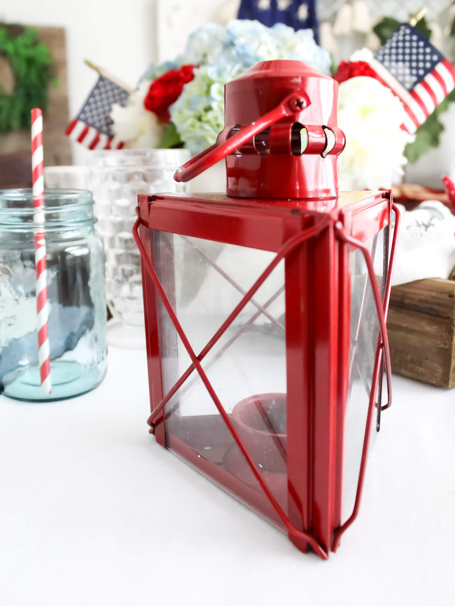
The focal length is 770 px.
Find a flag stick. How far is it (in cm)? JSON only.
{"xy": [108, 76], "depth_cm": 74.0}
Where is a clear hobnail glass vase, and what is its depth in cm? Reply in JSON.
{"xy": [119, 227], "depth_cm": 63.1}
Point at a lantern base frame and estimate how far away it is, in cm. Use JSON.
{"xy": [282, 243], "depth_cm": 37.4}
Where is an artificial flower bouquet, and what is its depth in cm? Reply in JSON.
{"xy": [203, 83], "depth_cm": 63.2}
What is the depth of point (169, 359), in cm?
45.7
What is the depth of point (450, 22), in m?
0.790
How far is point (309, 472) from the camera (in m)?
0.385
